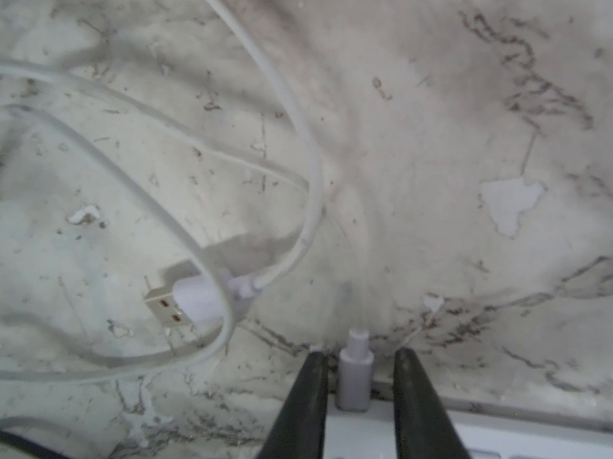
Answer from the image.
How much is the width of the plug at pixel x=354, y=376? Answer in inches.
roughly 0.4 inches
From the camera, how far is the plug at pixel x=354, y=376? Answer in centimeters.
roughly 9.4 centimeters
